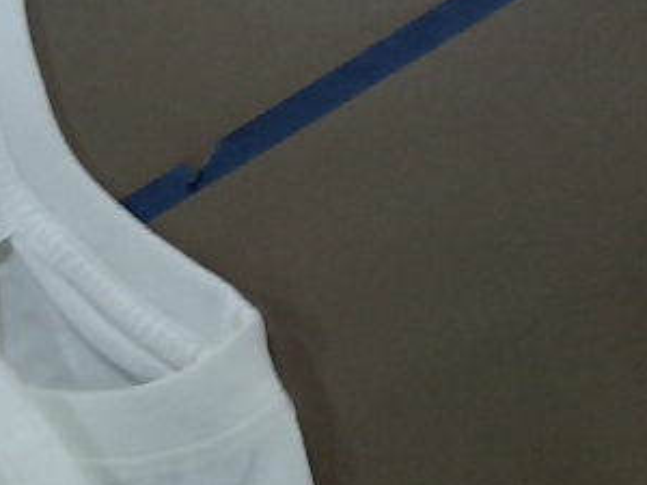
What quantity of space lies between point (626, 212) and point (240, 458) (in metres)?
0.120

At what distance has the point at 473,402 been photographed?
0.265 metres

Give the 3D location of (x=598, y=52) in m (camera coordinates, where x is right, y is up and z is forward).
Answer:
(0.071, 0.049, 0.271)

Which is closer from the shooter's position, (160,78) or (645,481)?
(645,481)

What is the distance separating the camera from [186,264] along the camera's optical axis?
0.282 m

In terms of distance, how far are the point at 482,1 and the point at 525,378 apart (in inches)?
4.02

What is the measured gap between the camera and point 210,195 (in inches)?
11.33

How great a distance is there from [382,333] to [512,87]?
0.242ft

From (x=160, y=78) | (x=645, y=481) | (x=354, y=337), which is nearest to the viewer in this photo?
(x=645, y=481)

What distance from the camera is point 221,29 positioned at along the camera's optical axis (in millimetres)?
294

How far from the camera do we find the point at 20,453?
0.279 metres

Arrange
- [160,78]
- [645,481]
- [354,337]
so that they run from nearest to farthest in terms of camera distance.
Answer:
[645,481], [354,337], [160,78]

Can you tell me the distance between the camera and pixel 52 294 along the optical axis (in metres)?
0.289

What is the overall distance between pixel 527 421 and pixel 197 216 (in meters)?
0.108

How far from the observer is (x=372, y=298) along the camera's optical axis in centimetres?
27.4

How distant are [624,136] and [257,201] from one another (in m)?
0.098

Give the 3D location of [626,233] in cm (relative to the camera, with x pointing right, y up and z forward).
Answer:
(7.7, 0.2, 26.3)

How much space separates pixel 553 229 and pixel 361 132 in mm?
58

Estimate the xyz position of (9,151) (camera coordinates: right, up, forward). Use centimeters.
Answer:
(-9.5, 2.8, 29.9)

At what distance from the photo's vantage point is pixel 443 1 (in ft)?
0.923

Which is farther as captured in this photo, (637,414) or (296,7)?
(296,7)

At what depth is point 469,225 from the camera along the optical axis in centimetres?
27.1
